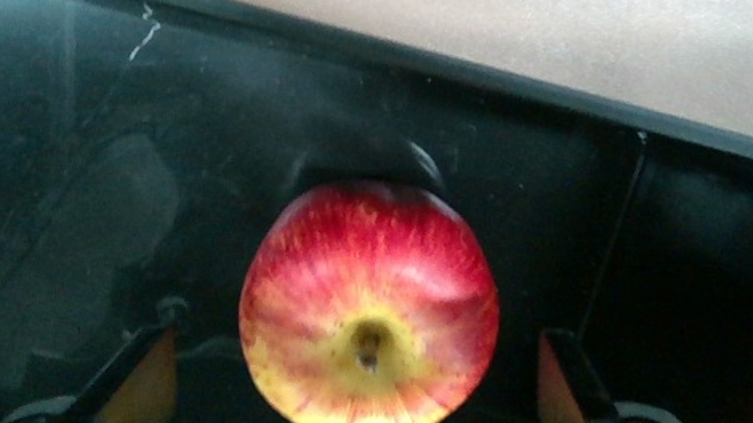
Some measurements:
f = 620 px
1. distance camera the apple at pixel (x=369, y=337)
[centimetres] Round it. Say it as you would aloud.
seventeen centimetres
